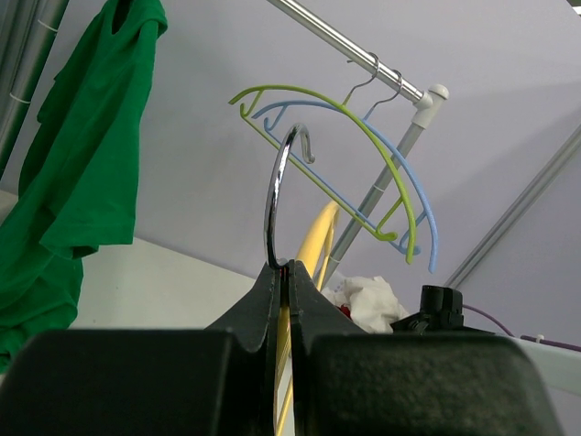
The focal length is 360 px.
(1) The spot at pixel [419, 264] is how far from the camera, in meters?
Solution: About 1.054 meters.
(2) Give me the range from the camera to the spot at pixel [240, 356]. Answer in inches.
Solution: About 1.6 inches.
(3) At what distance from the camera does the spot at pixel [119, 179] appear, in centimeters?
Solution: About 33.6 centimeters.
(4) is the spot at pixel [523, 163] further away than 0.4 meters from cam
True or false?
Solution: True.
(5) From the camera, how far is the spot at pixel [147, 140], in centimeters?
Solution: About 72.5 centimeters.
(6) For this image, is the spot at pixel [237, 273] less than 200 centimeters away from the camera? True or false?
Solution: True.
